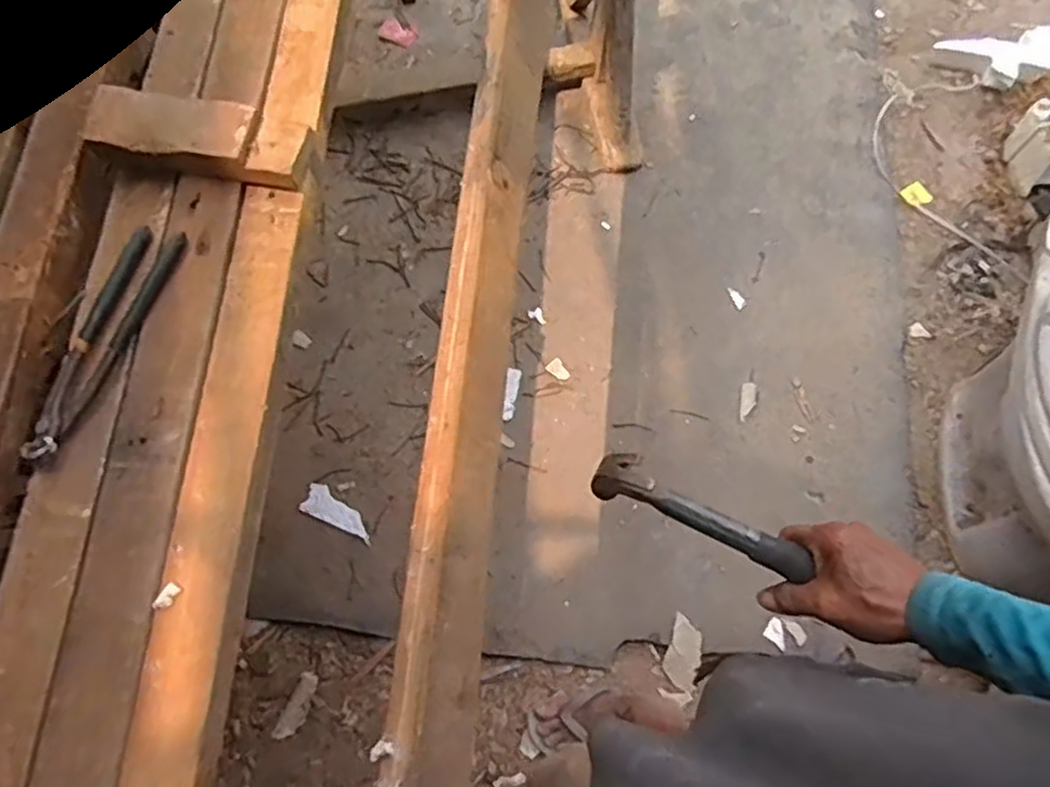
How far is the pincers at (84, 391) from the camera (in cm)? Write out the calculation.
Edge pixels: (172, 236), (37, 467)
Real span ≈ 22.8 cm
Span in pixels = sqrt((172 - 37)^2 + (467 - 236)^2) = 268 px
Focal length ≈ 730 px
Depth = focal length * real span / span in pixels = 730 * 22.8 / 268 = 62.1 cm
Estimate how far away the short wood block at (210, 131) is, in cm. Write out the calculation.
Edge pixels: (86, 118), (307, 153)
Real span ≈ 20.6 cm
Span in pixels = sqrt((307 - 86)^2 + (153 - 118)^2) = 224 px
Depth = focal length * real span / span in pixels = 730 * 20.6 / 224 = 67.1 cm
